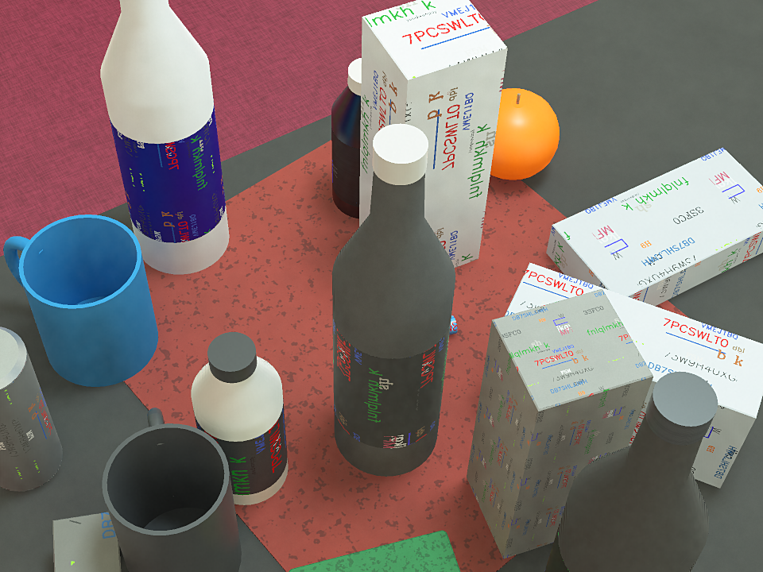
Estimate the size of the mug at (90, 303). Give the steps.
Actual span ≈ 12.9 cm
Endpoints: (60, 219), (119, 382)
Span in the image = sqrt((119 - 60)^2 + (382 - 219)^2) = 173 px
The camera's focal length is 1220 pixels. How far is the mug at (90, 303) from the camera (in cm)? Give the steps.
Depth = focal length * actual span / span in the image = 1220 * 12.9 / 173 = 91.0 cm
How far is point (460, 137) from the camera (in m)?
0.866
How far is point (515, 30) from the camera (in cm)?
228.0
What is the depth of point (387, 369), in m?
0.763
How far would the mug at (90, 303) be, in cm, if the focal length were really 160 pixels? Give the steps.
Depth = focal length * actual span / span in the image = 160 * 12.9 / 173 = 11.9 cm
